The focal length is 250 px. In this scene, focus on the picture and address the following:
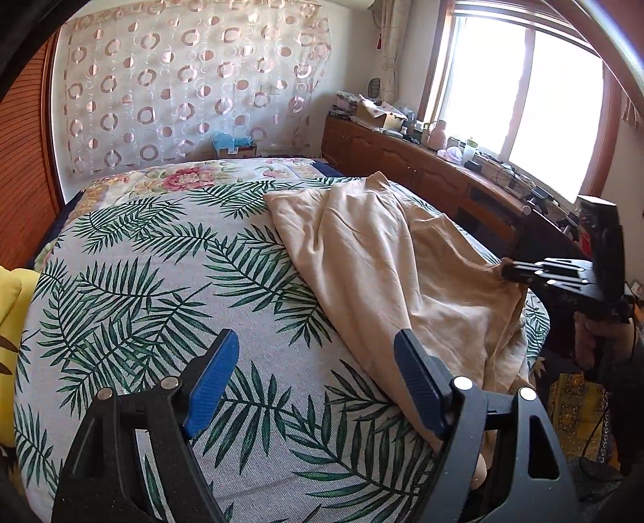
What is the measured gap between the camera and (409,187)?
4.585ft

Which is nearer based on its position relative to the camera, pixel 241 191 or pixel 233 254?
pixel 233 254

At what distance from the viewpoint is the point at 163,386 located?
0.220 feet

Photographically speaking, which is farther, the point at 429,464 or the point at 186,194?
the point at 186,194

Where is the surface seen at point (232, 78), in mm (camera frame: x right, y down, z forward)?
(-617, -1424, 1362)

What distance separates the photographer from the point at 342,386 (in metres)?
0.161

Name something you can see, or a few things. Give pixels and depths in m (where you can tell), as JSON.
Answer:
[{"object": "beige garment", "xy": [386, 265], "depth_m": 0.227}, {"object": "yellow plush toy", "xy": [11, 341]}, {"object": "patterned curtain", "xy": [180, 88], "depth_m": 1.226}, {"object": "palm-leaf bedspread", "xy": [160, 289], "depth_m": 0.193}, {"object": "wooden sideboard", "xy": [422, 165], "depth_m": 1.271}]

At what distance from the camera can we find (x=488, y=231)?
3.395 feet

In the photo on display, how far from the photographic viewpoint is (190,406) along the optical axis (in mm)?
63

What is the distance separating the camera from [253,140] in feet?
5.772

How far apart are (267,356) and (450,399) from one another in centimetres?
13.2

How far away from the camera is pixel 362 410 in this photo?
0.148m

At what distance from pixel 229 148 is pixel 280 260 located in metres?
1.673

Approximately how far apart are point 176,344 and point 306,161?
57.20 inches

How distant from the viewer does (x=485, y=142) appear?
3.987ft

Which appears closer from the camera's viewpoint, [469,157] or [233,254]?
[233,254]

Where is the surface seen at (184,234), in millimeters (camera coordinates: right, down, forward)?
(-151, -42, 259)

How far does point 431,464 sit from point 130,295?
275mm
